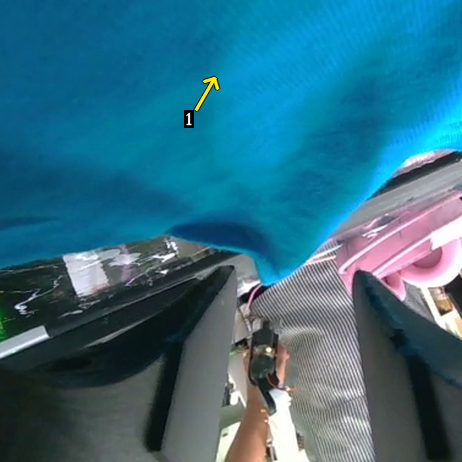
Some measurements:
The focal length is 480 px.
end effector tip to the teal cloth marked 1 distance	102 millimeters
